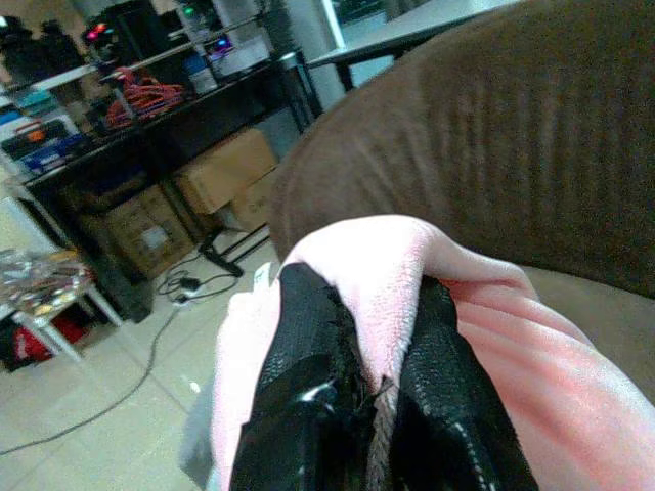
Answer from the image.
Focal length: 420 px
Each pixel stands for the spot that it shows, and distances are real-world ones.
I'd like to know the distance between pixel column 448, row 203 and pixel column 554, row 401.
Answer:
60.0 cm
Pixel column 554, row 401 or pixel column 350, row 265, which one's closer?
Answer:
pixel column 350, row 265
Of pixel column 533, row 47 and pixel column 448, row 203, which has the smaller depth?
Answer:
pixel column 533, row 47
